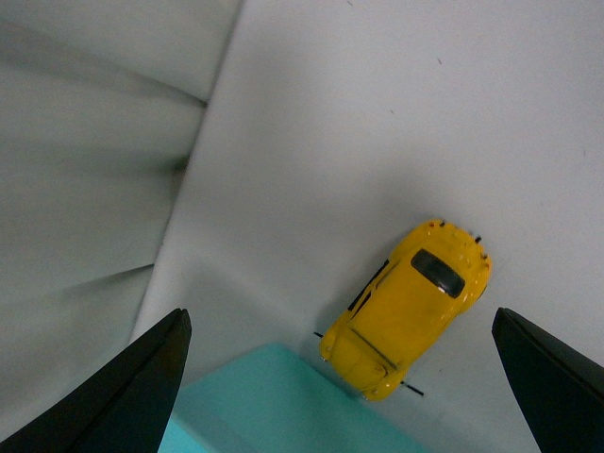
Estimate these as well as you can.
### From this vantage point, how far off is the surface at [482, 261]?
19.0 cm

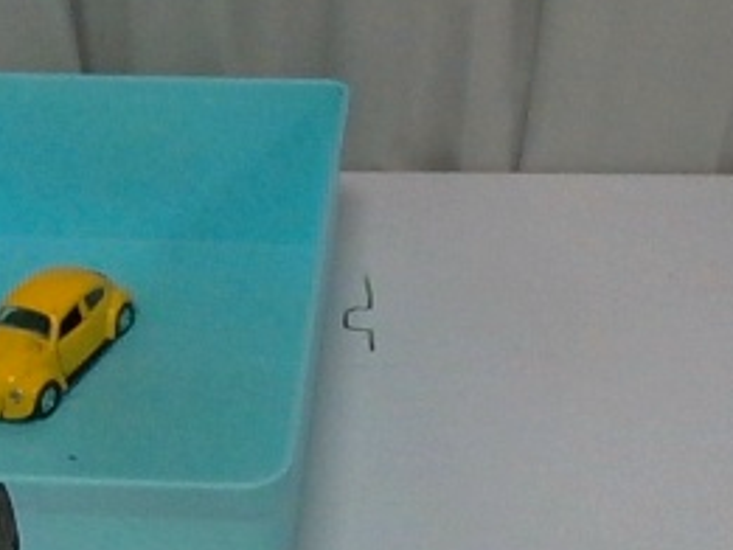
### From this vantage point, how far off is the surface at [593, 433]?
51.3 cm

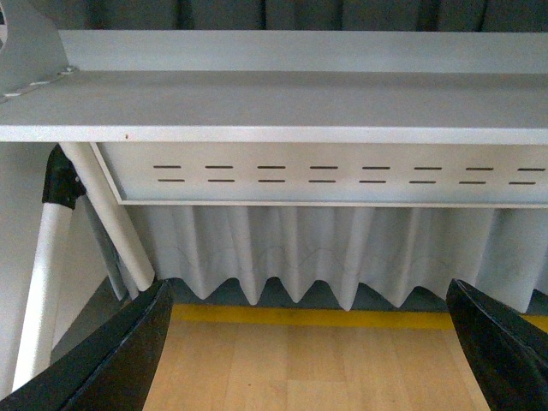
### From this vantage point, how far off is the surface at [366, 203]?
60.8 cm

